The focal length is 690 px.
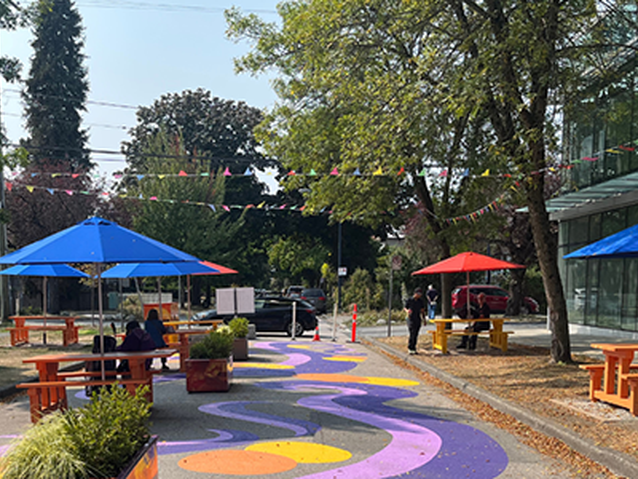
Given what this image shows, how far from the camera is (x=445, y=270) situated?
17.7 m

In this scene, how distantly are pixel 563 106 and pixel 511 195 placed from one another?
8.68 meters

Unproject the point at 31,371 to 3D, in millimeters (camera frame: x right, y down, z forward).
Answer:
(-5690, 2608, 13096)

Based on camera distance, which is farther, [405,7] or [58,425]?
[405,7]

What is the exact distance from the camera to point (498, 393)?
1105cm

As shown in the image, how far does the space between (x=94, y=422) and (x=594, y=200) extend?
22.4m

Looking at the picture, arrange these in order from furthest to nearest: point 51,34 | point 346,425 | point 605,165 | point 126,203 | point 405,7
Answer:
point 51,34 > point 126,203 > point 605,165 > point 405,7 > point 346,425

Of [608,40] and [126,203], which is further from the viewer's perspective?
[126,203]

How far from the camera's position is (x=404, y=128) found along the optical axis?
13.3 meters

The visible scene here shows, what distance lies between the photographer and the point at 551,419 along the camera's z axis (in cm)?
893

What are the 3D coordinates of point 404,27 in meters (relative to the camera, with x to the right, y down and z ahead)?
(1.64, -4.12, 13.68)

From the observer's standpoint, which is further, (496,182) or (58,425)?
(496,182)

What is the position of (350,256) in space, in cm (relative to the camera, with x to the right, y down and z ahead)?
(247, 137, 5715)

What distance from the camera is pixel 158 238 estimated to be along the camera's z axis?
135ft

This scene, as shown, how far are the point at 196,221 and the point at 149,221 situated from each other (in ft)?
9.62

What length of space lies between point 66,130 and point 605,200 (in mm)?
42865

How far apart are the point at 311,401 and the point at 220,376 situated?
5.33ft

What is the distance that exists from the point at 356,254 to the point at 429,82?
4341 centimetres

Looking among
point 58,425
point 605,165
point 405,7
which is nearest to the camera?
point 58,425

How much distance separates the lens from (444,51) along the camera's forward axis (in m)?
15.0

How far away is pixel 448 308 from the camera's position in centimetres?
2047

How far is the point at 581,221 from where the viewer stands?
86.0ft

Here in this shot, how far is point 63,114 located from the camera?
176 feet
